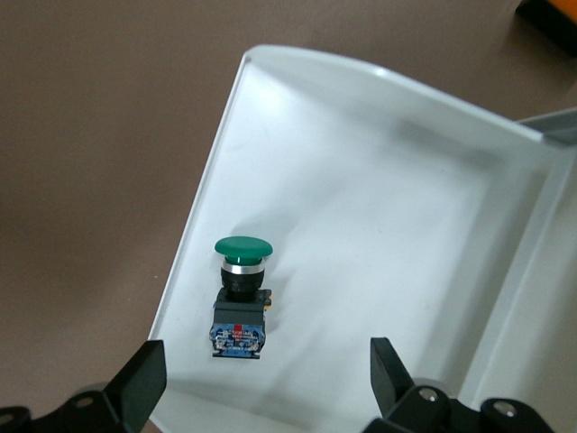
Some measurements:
[request] Is the button located at (x=241, y=292) located on the left relative to the gripper in this image?
[reply] yep
[request] How far does the hand have to reach forward to get level with the button located at (x=241, y=292), in centimeters? Round it. Use a full sentence.
[reply] Counting only the direction the gripper points, the button located at (x=241, y=292) is ahead of the jaw tips by 7 centimeters.
